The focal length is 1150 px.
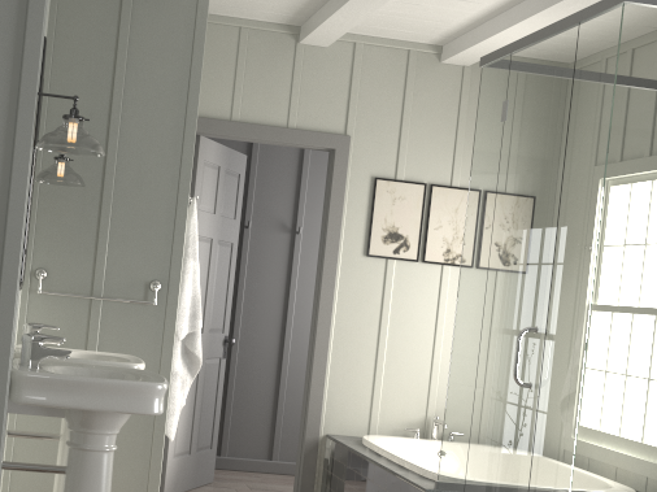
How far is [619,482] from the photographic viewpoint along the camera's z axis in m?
3.96

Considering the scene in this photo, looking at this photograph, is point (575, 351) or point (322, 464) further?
point (322, 464)

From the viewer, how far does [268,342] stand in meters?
7.93

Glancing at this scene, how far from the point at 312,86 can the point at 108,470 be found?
3.28 m

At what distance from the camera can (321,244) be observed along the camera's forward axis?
6.73m

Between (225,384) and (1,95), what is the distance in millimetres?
4541

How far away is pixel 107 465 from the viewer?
13.0 ft

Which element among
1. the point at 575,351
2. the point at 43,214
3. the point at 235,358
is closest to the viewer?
the point at 575,351

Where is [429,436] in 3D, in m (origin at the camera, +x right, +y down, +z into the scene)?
(0.59, 1.12, 6.82)

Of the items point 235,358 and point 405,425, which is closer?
point 405,425

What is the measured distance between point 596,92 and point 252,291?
13.6 feet

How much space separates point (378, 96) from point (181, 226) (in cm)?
183

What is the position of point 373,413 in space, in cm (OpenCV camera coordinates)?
(26, 98, 674)

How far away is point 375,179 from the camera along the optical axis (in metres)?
6.76

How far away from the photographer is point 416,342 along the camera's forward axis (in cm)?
682

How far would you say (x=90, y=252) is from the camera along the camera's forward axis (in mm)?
5344

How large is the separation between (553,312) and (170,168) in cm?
208

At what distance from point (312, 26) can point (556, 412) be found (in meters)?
3.03

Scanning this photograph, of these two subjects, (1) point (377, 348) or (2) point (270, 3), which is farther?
(1) point (377, 348)

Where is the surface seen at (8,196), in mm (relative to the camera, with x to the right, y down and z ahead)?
(-1008, -158, 3549)

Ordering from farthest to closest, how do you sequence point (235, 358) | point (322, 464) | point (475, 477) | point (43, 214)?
point (235, 358), point (322, 464), point (43, 214), point (475, 477)

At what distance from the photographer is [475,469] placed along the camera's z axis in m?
4.69

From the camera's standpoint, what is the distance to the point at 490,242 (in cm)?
483
